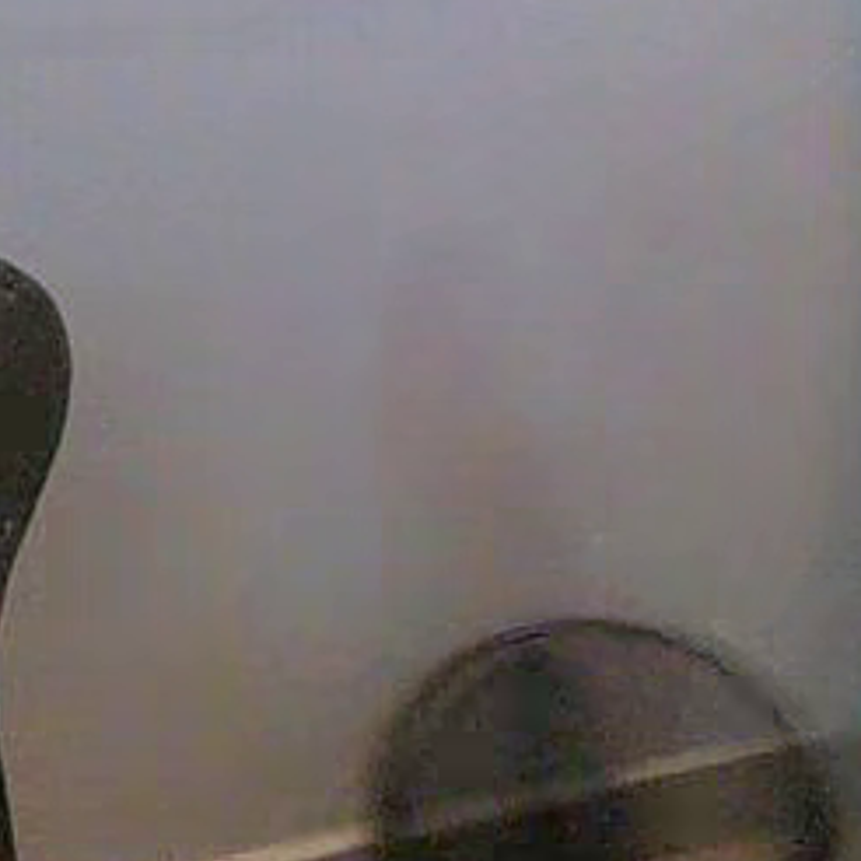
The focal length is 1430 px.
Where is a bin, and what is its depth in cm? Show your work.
Location: (610, 841)
Opposite edges: (372, 841), (831, 841)
Apparent size = 831 − 372 = 459 px
Actual size ≈ 28.3 cm
Depth = focal length × actual size ÷ apparent size = 1430 × 28.3 ÷ 459 = 88.2 cm
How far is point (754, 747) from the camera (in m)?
0.957
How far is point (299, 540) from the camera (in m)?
0.824
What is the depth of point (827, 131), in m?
0.798
